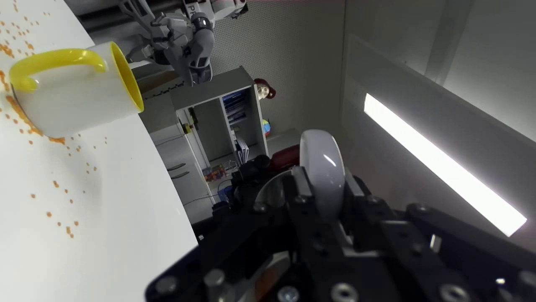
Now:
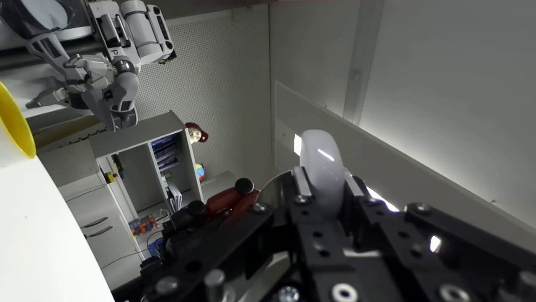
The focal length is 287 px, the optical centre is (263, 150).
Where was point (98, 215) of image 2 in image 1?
[177, 161]
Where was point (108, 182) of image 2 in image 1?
[185, 132]
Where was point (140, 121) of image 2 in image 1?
[213, 76]
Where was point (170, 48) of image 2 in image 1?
[242, 2]
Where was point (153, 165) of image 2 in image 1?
[223, 119]
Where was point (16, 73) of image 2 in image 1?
[111, 31]
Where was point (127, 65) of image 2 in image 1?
[204, 22]
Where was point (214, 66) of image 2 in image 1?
[285, 19]
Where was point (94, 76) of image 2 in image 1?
[175, 34]
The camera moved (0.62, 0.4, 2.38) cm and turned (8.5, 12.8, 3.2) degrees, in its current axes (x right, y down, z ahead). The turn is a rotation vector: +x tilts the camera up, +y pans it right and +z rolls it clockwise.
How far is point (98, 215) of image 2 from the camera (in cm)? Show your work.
Match in image 1: (177, 161)
Lens distortion: small
Corrected for the turn = (177, 161) rotated by (-8.5, -12.8, -3.2) degrees = (100, 215)
Shift in x = 100 - 98 = 2 px, too small to triangulate
Depth ≈ 211.8 cm
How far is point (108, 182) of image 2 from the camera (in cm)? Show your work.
Match in image 1: (185, 132)
Lens distortion: small
Corrected for the turn = (185, 132) rotated by (-8.5, -12.8, -3.2) degrees = (110, 182)
Shift in x = 110 - 108 = 2 px, too small to triangulate
Depth ≈ 210.8 cm
